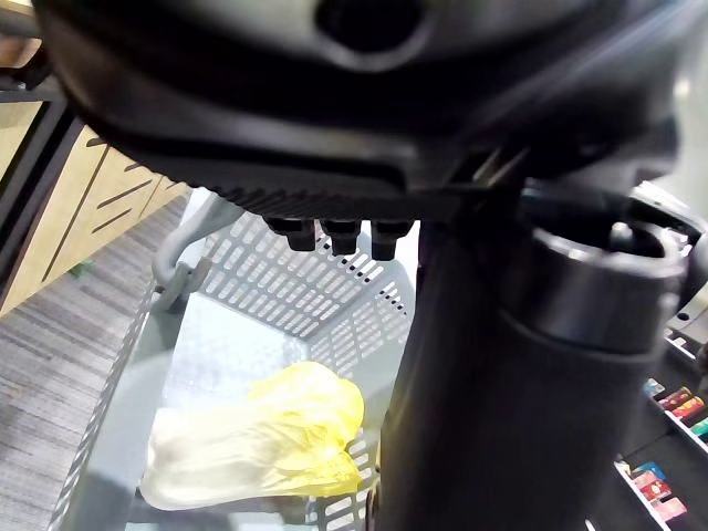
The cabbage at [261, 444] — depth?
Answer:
The cabbage at [261, 444] sits about 23.9cm away.
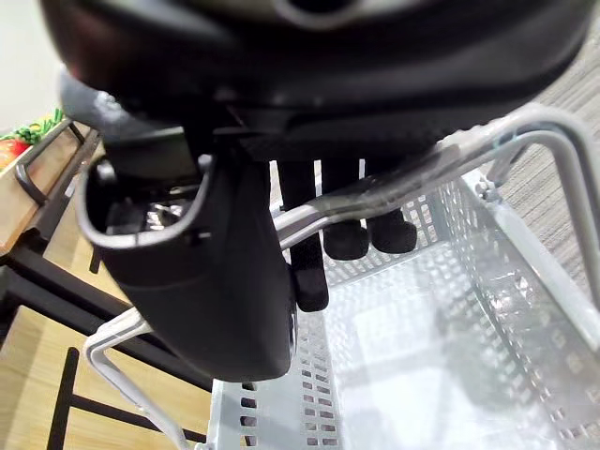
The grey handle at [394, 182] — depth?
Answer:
The grey handle at [394, 182] sits about 7.9cm away.
